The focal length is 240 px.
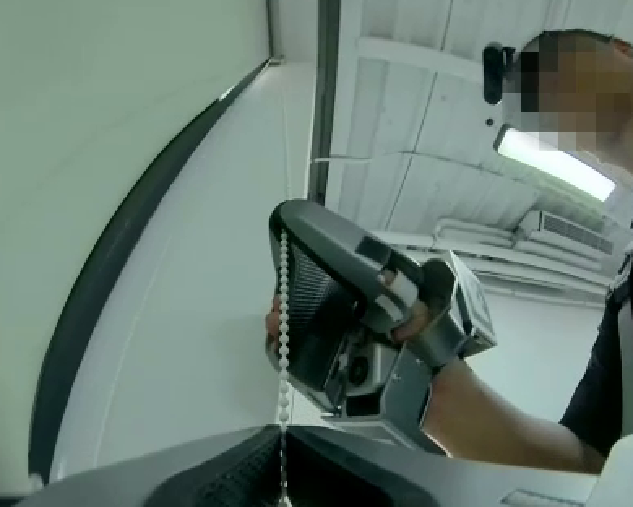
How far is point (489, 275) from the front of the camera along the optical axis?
6.893ft

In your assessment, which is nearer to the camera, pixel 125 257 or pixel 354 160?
pixel 125 257

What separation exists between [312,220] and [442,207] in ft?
6.91

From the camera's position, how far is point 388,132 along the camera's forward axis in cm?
158.1

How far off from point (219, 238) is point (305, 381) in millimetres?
213

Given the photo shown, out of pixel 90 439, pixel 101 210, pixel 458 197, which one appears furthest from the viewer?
pixel 458 197

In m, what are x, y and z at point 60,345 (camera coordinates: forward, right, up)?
(0.156, -0.259, -0.081)

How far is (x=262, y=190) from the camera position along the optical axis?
0.36 meters

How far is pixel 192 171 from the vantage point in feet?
1.32

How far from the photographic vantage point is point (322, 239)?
16.2cm

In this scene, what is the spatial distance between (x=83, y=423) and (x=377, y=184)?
199.8cm

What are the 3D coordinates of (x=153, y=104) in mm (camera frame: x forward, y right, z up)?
(327, -247, 255)

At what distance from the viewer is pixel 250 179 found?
0.38 metres

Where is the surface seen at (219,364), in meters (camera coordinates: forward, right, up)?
(0.193, -0.086, -0.099)

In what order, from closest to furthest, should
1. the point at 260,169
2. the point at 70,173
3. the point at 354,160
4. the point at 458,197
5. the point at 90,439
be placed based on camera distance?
the point at 90,439 < the point at 70,173 < the point at 260,169 < the point at 354,160 < the point at 458,197

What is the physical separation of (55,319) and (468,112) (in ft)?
6.58

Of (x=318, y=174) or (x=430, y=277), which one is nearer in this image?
(x=430, y=277)

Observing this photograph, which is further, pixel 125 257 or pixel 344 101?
pixel 344 101

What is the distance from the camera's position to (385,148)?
1.67 meters

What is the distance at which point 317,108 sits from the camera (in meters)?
1.46

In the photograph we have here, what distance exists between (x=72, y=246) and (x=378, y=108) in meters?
1.68

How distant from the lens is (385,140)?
5.329ft

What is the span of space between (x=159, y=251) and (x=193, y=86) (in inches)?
15.20
